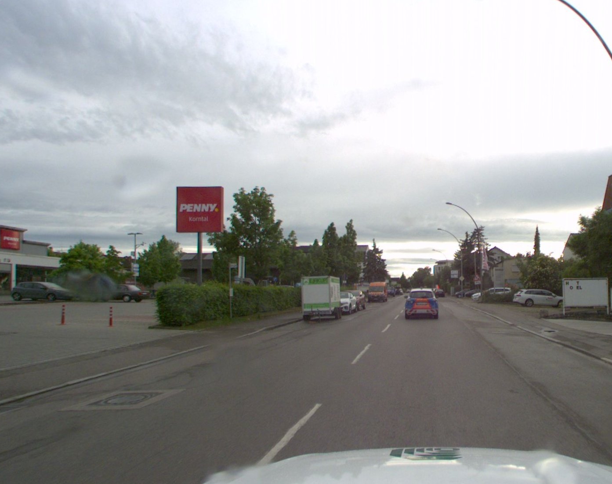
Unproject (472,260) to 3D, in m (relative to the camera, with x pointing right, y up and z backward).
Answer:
(29.30, -2.92, -70.77)

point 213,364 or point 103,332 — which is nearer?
point 213,364

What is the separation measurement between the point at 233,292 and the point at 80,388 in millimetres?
14506

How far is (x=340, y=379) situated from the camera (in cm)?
713

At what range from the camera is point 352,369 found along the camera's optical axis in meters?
7.97

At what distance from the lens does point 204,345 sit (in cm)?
1374

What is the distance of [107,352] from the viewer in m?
12.6

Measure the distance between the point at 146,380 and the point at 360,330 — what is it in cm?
877

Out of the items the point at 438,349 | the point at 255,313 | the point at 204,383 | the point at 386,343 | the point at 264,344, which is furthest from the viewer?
the point at 255,313

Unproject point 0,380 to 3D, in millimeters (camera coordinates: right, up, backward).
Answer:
(-5353, -2584, -9329)

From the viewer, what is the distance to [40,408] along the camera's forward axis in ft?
23.1

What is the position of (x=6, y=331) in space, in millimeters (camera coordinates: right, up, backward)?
(-9177, -2973, -16428)

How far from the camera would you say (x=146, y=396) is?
7.13m

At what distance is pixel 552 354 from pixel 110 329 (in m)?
15.3

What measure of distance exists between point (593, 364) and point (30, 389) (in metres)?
10.3

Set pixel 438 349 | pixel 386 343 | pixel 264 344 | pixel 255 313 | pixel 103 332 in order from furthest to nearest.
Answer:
pixel 255 313 → pixel 103 332 → pixel 264 344 → pixel 386 343 → pixel 438 349

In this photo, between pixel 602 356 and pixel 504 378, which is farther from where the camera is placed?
pixel 602 356

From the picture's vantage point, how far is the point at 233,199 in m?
26.6

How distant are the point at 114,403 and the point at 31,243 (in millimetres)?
58624

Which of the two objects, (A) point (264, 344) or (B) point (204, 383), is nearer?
(B) point (204, 383)

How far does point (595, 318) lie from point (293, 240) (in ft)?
73.9

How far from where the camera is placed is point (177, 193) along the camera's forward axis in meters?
21.3

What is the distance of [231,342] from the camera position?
14381 mm
